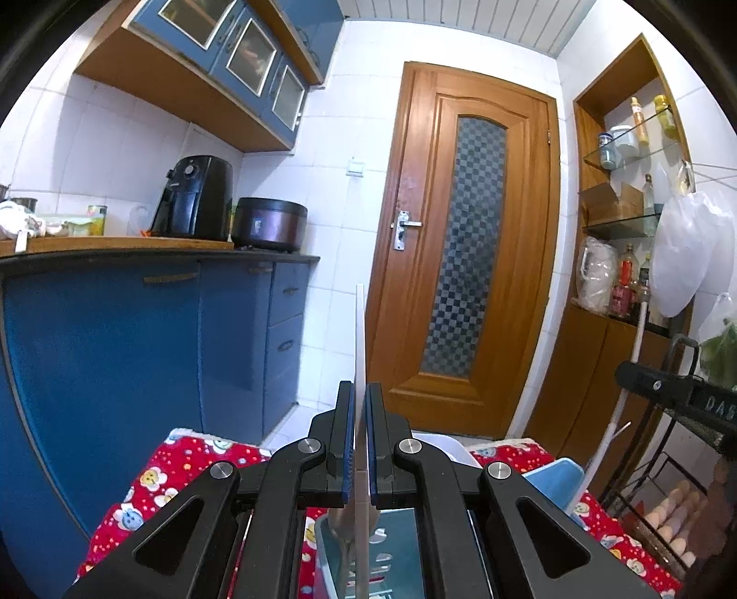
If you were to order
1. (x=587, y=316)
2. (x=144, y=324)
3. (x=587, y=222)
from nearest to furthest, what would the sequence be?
(x=144, y=324), (x=587, y=316), (x=587, y=222)

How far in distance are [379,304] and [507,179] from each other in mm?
877

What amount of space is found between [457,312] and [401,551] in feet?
4.020

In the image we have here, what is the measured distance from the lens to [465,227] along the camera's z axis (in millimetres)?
1197

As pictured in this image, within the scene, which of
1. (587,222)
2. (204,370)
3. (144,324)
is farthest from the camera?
(587,222)

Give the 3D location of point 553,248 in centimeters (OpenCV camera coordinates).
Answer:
(93.3, -33.1, 113.8)

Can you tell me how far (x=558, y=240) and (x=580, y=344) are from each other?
21.76 inches

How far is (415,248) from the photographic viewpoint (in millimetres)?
1235

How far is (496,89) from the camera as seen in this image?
1.017 metres

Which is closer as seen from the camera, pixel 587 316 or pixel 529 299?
pixel 587 316

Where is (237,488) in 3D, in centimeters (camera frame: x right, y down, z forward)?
(-3.5, 4.8, 6.3)

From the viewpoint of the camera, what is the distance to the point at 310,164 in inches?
49.47

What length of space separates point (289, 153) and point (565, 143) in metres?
1.479

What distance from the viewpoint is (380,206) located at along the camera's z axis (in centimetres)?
124.9

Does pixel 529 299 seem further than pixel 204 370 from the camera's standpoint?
Yes

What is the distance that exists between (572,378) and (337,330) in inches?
42.99

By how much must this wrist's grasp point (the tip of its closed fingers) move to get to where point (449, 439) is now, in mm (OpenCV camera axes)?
(95, 100, 150)

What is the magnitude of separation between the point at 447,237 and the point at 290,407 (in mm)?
1133

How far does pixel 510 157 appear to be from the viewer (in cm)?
109.4

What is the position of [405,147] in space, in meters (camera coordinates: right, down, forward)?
(0.200, -0.787, 1.157)

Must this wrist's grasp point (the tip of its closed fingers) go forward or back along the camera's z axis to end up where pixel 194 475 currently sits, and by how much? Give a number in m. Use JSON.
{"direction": "forward", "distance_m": 0.112}

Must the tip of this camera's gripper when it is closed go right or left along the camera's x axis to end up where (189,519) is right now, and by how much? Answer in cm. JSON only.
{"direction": "left", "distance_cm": 4.5}

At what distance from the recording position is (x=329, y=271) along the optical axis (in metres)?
1.337

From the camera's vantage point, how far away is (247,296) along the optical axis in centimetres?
80.5

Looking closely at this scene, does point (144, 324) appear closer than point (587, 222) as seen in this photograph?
Yes

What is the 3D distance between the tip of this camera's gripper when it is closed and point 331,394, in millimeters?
1379

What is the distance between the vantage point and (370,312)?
1315 millimetres
